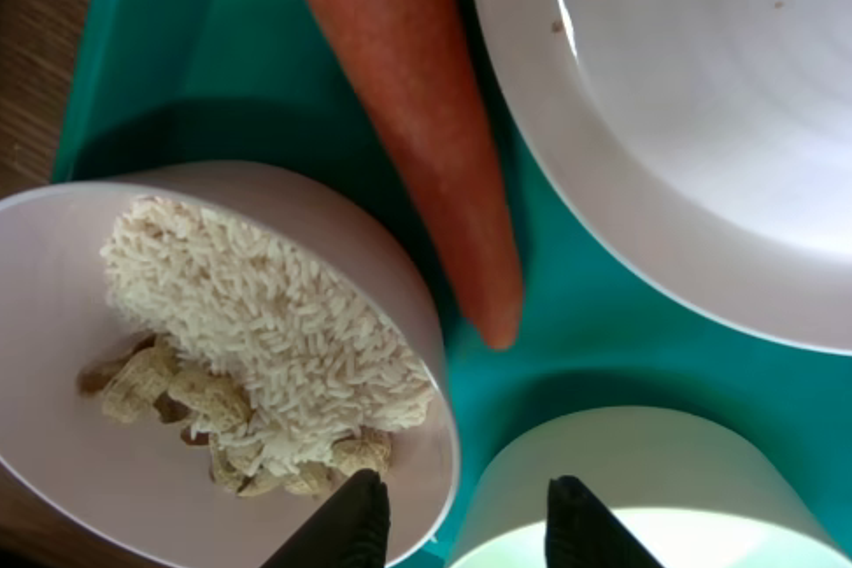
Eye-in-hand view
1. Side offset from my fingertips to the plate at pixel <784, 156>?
Right: 2.8 in
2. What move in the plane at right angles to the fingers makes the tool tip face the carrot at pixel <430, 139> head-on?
Left: 0.3 in and up: 2.0 in
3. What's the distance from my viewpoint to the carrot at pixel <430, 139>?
4.4 in
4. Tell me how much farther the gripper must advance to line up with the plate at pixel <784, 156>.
2.2 in
